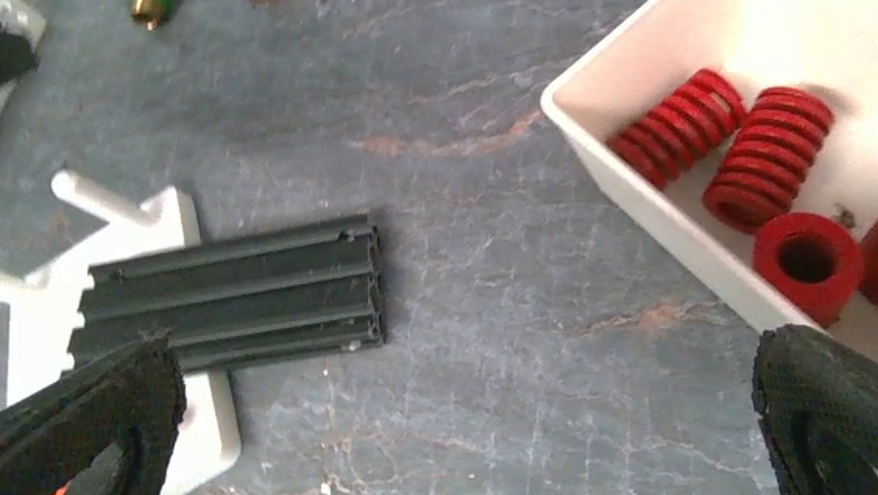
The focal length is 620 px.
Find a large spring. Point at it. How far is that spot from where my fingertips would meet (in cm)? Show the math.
Where the fingertips would meet: pixel (442, 380), depth ≈ 9.6 cm
Large spring: pixel (766, 166), depth ≈ 22.4 cm
Forward = object depth − fingertip depth = 22.4 − 9.6 = 12.8 cm
Right of the fingertips ≈ 12.0 cm
Down from the fingertips ≈ -3.3 cm
Straight-line distance = √(forward² + right² + down²) = √(12.8² + 12.0² + (-3.3)²) = 17.9 cm
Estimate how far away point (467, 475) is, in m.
0.24
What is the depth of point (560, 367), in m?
0.25
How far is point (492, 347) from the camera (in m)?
0.27
